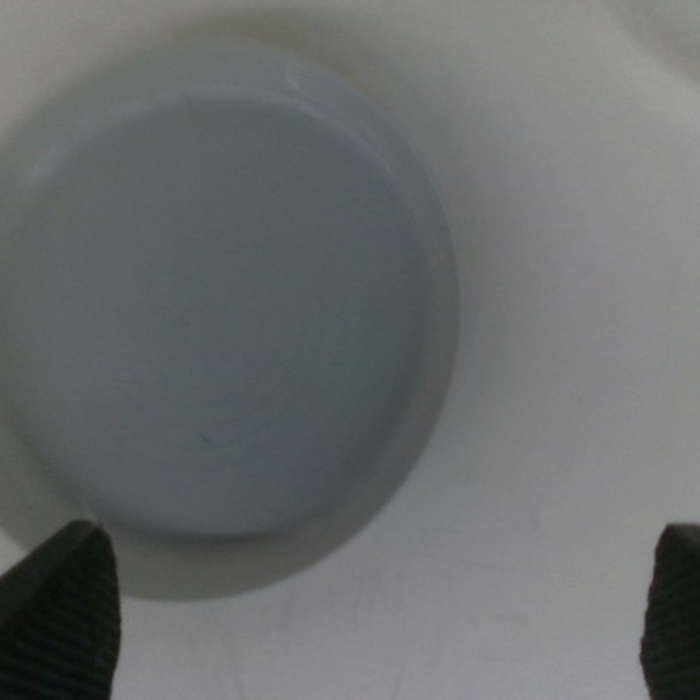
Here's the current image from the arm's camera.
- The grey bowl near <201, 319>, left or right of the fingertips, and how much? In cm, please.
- Just about 5.3 cm left.
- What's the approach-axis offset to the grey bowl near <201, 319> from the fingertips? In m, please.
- Something like 0.188 m.
